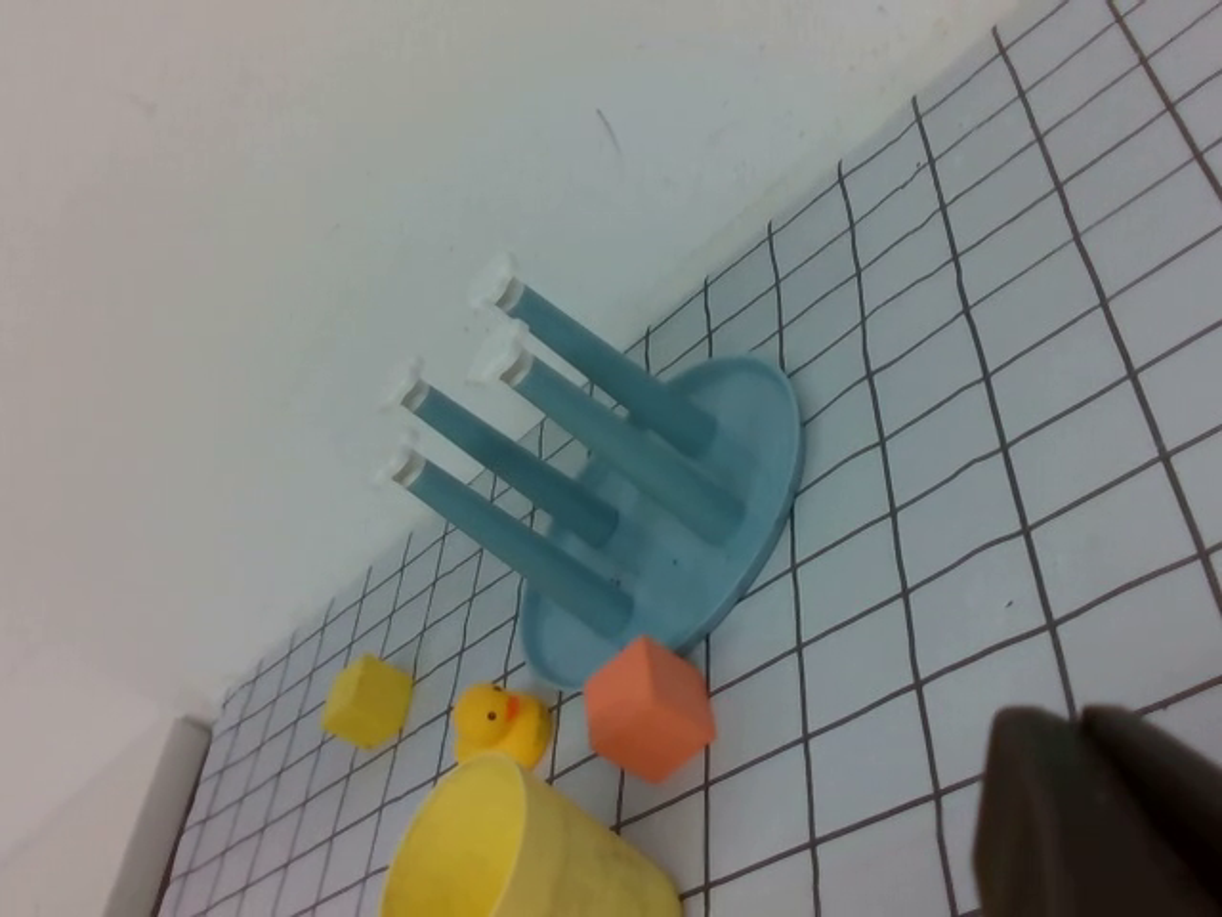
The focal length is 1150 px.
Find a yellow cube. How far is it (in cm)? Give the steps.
Position in the image: (371, 692)
Opposite edges: (349, 740), (388, 663)
Span in the image = sqrt((388 - 349)^2 + (740 - 663)^2) = 86 px
Physical span ≈ 4.6 cm
Depth = focal length * physical span / span in the image = 1150 * 4.6 / 86 = 61.5 cm
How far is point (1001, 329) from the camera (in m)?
0.425
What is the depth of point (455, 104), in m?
0.556
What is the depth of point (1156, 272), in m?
0.383
